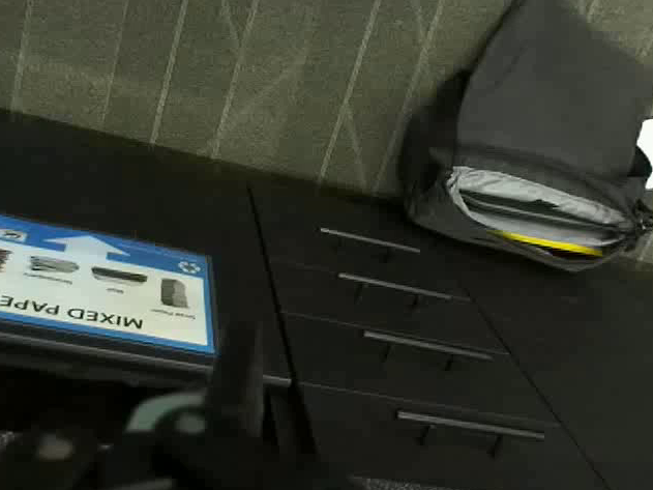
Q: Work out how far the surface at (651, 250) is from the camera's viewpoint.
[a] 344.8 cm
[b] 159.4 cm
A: b
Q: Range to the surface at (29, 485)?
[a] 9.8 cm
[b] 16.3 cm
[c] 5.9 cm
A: a
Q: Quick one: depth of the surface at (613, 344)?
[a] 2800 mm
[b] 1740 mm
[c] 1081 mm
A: c
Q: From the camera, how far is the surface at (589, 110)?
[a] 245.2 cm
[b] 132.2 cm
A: b
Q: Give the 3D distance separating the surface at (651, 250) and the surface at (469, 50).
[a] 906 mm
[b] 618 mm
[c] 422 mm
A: b
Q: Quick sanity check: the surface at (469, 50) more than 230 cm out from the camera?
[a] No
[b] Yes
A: a
